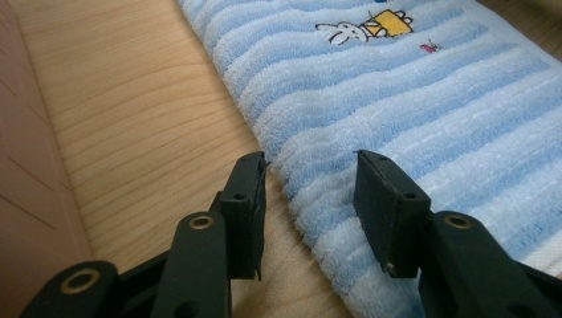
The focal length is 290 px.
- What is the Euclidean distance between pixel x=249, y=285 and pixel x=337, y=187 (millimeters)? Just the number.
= 47
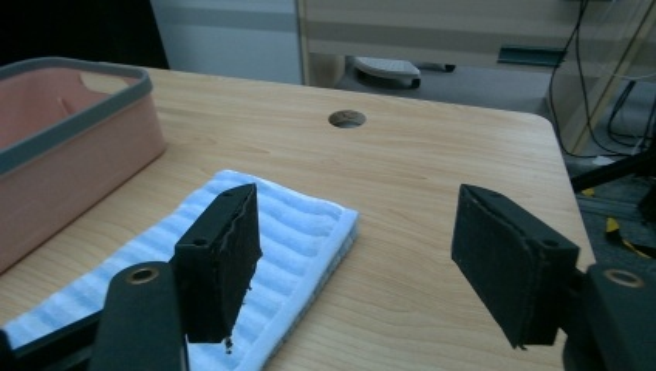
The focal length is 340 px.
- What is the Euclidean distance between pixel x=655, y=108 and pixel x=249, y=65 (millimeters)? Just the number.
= 1883
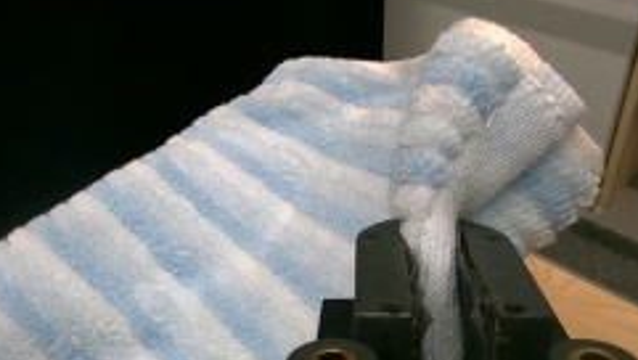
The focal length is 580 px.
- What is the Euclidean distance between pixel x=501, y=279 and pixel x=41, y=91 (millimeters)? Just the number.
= 1445
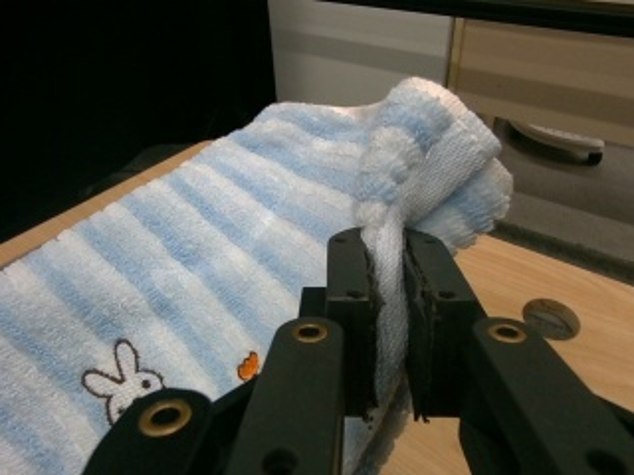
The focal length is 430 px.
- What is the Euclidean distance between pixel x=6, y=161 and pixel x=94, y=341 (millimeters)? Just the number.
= 1505
